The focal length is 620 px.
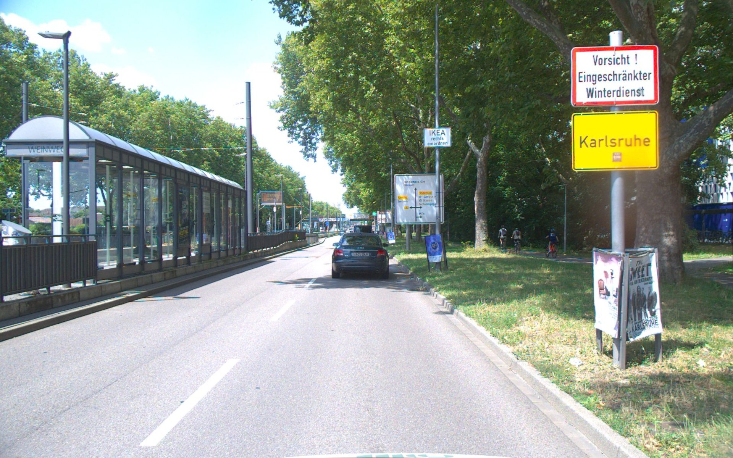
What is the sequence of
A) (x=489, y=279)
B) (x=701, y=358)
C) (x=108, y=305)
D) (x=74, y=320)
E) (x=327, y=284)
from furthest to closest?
(x=327, y=284) → (x=489, y=279) → (x=108, y=305) → (x=74, y=320) → (x=701, y=358)

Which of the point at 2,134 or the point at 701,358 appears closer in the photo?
the point at 701,358

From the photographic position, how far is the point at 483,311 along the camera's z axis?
11.0 meters

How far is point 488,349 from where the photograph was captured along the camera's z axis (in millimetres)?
8472

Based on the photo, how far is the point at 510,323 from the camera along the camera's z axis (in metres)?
9.14

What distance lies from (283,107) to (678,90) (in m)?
35.9

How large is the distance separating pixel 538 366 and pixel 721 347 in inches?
100

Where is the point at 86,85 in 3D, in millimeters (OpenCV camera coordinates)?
(-27031, -12595, 58228)

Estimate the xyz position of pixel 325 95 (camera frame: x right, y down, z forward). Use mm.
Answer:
(-2936, -7717, 38346)

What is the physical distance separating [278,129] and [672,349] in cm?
4449

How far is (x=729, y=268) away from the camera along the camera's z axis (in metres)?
24.7

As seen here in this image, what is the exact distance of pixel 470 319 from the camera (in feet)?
34.7

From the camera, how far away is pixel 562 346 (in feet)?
25.4

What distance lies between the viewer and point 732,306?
11.5 metres

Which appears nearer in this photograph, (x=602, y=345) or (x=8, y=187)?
(x=602, y=345)

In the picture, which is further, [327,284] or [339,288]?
[327,284]

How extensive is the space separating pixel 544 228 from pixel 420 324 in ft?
177

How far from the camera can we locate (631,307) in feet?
36.5

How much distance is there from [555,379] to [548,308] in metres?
4.97

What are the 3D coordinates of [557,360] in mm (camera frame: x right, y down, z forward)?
(2072, 1452, 6918)

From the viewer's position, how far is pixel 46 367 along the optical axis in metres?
7.10

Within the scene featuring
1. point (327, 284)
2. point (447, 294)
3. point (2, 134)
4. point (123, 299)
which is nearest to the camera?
point (123, 299)

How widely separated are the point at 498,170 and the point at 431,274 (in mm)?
43282
